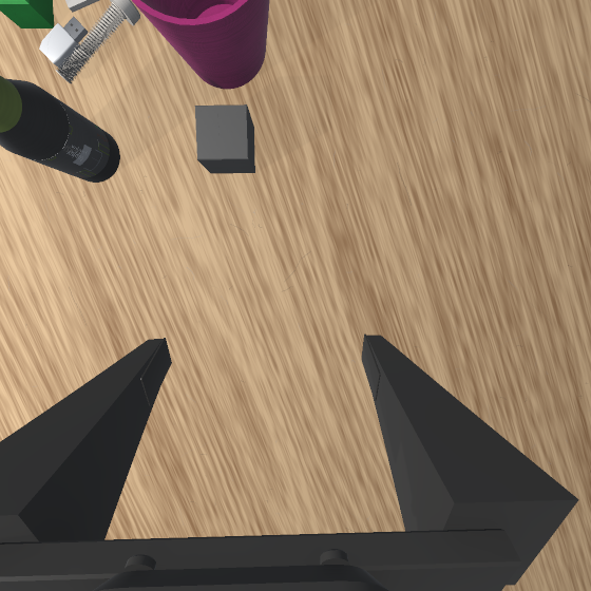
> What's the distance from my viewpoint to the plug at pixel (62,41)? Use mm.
Seen from the camera, the plug at pixel (62,41) lies at a depth of 242 millimetres.
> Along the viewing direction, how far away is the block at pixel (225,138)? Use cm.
The z-distance from the camera to the block at pixel (225,138) is 22.3 centimetres.
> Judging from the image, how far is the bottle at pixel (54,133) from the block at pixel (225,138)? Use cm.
The direct distance between the bottle at pixel (54,133) and the block at pixel (225,138) works out to 10.3 centimetres.
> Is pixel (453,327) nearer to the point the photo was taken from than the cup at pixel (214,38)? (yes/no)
No
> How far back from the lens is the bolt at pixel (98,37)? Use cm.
Relative to the camera, the bolt at pixel (98,37) sits at a depth of 23.8 centimetres.
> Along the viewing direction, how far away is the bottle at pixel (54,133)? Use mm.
The z-distance from the camera to the bottle at pixel (54,133) is 193 millimetres.
